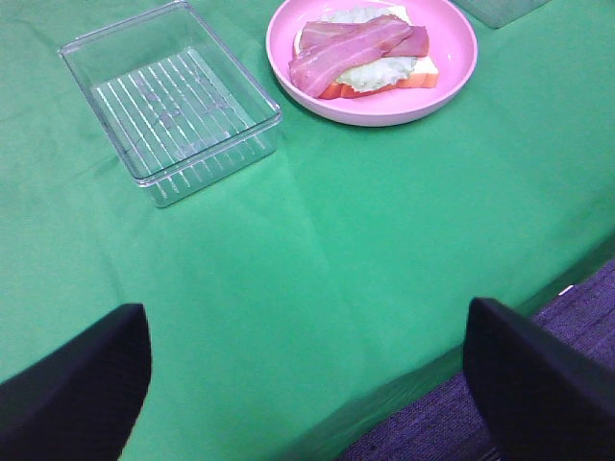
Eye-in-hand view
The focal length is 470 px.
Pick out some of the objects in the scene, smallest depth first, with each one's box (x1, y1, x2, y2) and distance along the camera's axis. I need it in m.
- bacon slice: [289, 14, 413, 97]; 0.458 m
- bread slice: [293, 6, 439, 100]; 0.466 m
- clear plastic basket: [60, 1, 282, 206]; 0.468 m
- bacon slice: [299, 21, 430, 57]; 0.481 m
- pink plate: [266, 0, 478, 126]; 0.494 m

